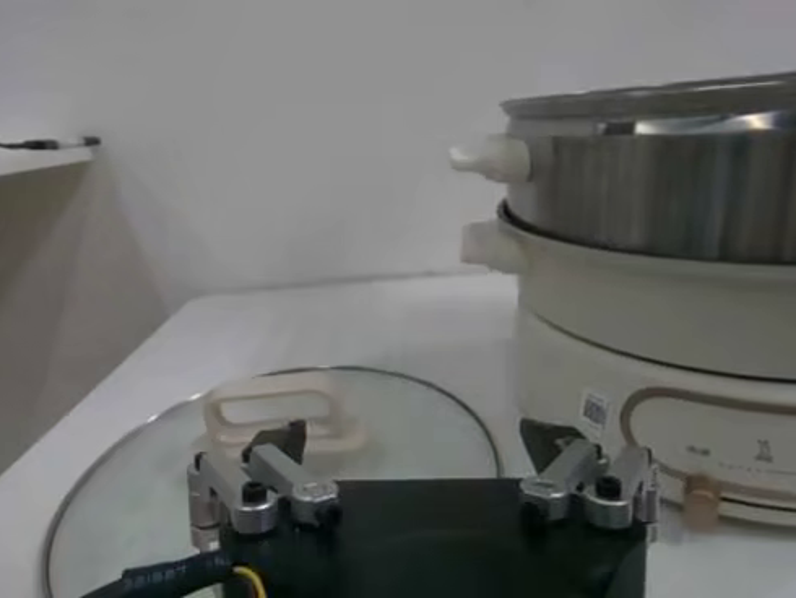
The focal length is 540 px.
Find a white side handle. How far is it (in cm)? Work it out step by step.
Location: (496, 156)
Edges: (450, 159), (530, 159)
Span in the image = 530 - 450 = 80 px
Real span: about 4.7 cm
Distance = focal length * real span / span in the image = 540 * 4.7 / 80 = 31.7 cm
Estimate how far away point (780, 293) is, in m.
0.226
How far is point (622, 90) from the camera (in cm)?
23.9
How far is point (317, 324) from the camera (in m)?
0.603
